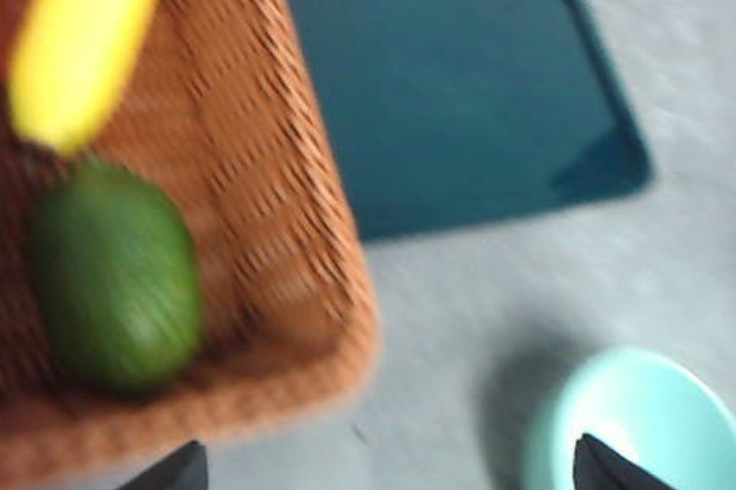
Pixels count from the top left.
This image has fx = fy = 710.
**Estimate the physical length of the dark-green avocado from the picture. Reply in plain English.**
Roughly 8.7 centimetres at its longest.

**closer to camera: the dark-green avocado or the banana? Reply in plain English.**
the dark-green avocado

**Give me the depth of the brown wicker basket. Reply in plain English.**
Close to 29.2 centimetres.

